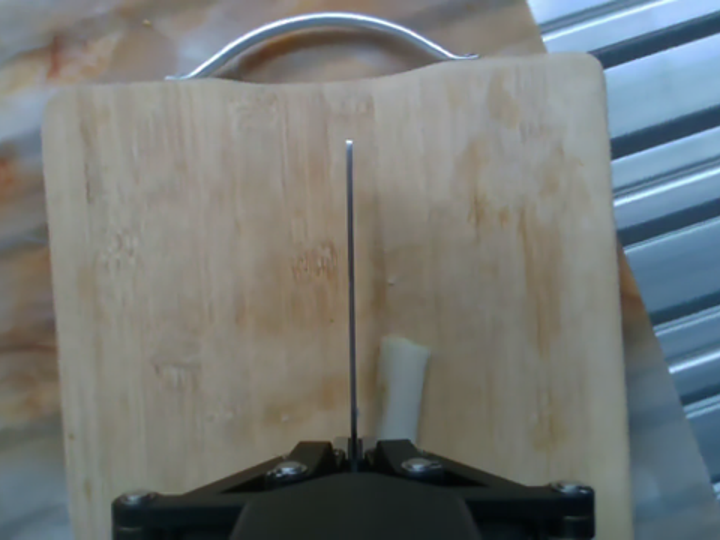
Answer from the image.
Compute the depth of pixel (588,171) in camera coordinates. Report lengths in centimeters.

28.4 centimeters

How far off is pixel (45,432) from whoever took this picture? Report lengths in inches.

11.9 inches

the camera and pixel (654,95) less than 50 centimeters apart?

Yes

